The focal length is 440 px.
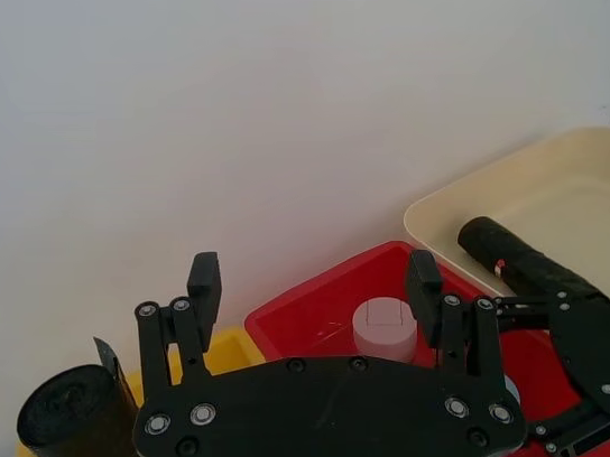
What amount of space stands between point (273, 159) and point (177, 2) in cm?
15.0

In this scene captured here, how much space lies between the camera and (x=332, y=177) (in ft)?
1.494

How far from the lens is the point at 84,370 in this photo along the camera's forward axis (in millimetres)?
239

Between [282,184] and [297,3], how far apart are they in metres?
0.158

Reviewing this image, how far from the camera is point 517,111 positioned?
0.559m

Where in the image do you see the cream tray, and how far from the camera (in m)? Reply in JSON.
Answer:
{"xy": [580, 178], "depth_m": 0.609}

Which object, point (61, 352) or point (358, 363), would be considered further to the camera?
point (61, 352)

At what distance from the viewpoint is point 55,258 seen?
0.350 m

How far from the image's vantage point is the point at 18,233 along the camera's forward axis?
32.9 cm

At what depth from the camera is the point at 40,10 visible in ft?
0.921

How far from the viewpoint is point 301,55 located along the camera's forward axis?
38.2 centimetres

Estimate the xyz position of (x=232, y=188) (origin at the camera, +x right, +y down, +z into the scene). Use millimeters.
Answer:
(-65, -36, 403)

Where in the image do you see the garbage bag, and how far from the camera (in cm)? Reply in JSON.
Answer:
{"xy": [523, 269], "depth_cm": 43.4}

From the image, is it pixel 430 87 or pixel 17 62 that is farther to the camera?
pixel 430 87

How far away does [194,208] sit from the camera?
392mm

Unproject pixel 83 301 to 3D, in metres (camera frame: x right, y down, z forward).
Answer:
(-0.188, 0.063, 0.377)

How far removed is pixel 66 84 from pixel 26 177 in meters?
0.073

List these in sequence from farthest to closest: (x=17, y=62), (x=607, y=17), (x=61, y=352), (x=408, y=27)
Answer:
(x=607, y=17) > (x=408, y=27) > (x=61, y=352) > (x=17, y=62)
